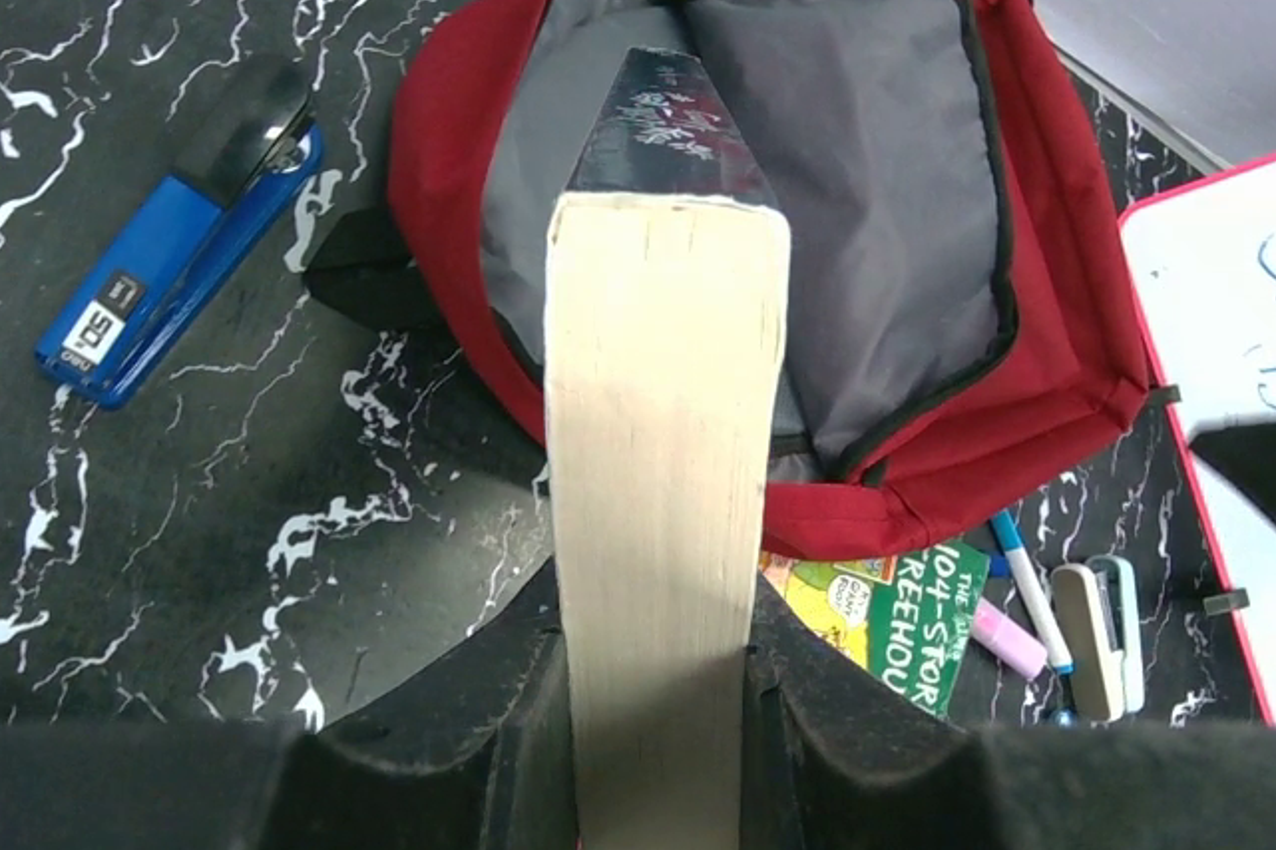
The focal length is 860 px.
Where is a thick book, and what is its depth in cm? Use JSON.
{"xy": [671, 239], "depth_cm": 8.3}
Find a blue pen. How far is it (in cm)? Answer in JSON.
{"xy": [1036, 598], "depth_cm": 55.6}
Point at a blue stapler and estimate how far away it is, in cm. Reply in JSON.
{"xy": [249, 156], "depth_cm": 32.3}
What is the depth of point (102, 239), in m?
0.345
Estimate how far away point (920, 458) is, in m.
0.469
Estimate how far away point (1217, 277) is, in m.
0.596
